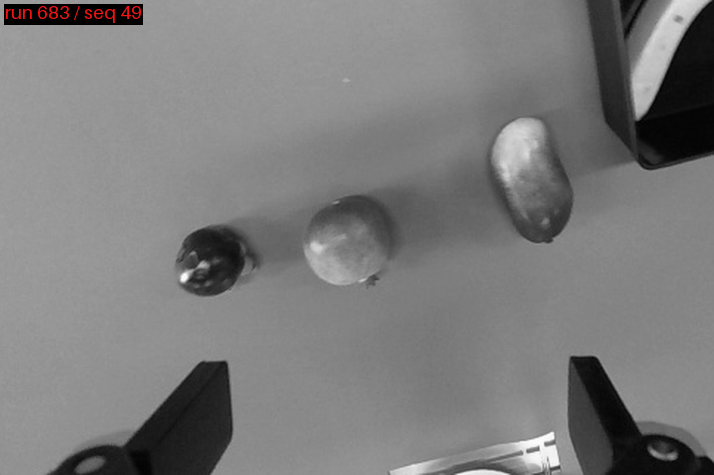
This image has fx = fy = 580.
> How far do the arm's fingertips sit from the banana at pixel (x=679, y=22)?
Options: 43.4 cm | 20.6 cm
43.4 cm
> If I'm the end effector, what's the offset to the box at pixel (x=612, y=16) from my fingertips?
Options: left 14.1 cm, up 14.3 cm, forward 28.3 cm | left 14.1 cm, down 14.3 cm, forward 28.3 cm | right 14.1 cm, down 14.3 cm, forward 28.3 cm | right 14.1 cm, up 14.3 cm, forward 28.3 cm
right 14.1 cm, up 14.3 cm, forward 28.3 cm
